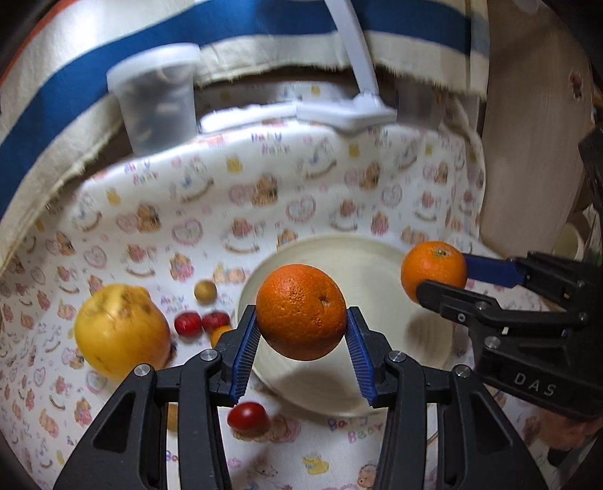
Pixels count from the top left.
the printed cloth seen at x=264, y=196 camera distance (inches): 9.6
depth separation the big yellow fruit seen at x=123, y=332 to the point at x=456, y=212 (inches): 8.7
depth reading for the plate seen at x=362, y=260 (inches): 10.2
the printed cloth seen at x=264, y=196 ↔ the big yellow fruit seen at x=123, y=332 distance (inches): 7.5
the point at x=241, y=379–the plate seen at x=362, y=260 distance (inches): 8.3
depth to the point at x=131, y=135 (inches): 6.6
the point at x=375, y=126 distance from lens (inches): 9.3
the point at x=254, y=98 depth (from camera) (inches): 10.6
